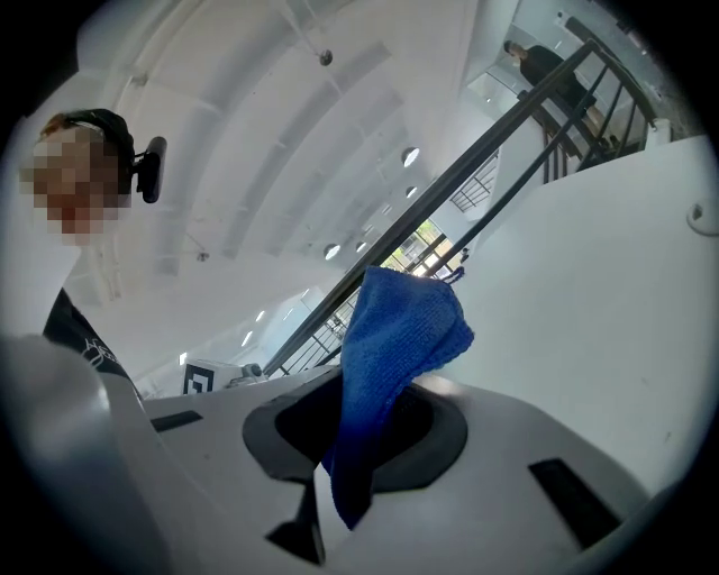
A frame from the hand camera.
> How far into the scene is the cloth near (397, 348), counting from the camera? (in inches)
approximately 3.1 in
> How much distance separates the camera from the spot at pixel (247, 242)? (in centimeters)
approximately 348.8 cm
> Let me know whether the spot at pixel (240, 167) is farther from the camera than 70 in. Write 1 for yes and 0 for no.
1
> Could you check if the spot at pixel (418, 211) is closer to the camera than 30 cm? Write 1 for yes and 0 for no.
0
